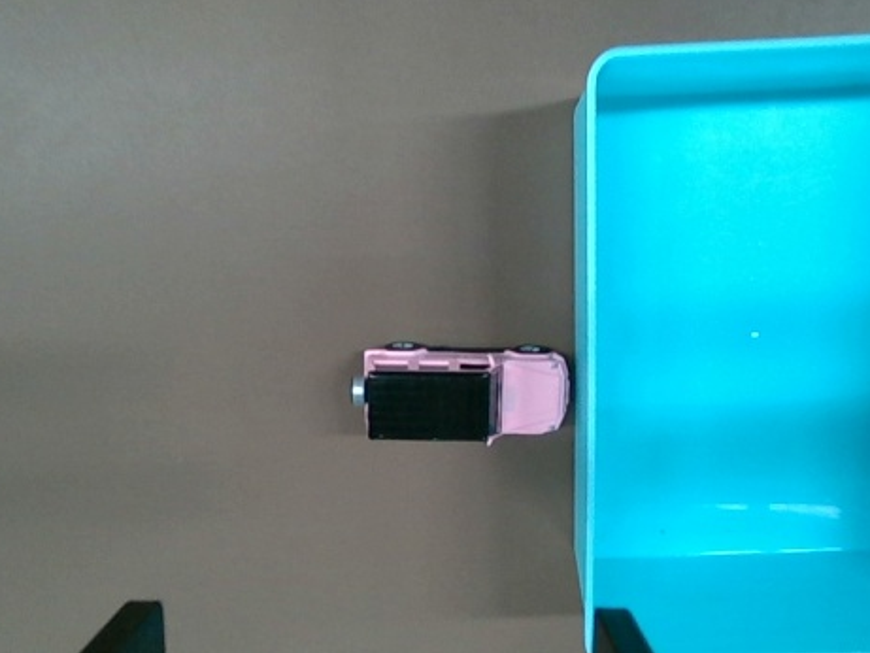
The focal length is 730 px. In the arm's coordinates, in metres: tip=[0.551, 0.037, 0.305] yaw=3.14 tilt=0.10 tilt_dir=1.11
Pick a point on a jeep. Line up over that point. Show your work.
Jeep: pixel (457, 397)
Where the gripper would land: (430, 360)
Offset right in the image ≈ 0.016 m
Offset up in the image ≈ -0.019 m
Image right, in the arm's axes = (cos(yaw), sin(yaw)) = (cos(3.14), sin(3.14)) = (-1.000, 0.002)
Image up, in the arm's axes = (-sin(yaw), cos(yaw)) = (-0.002, -1.000)
Move = offset right * image right + offset up * image up = 0.016 * (-1.000, 0.002) + (-0.019) * (-0.002, -1.000) = (-0.016, 0.019) m
New position = tip + move = (0.551, 0.037) + (-0.016, 0.019) = (0.535, 0.056) m
Distance to move = sqrt((-0.016)^2 + 0.019^2) = 0.025 m
Lined up already (within 0.02 m)? 0.025 >= 0.02, so no
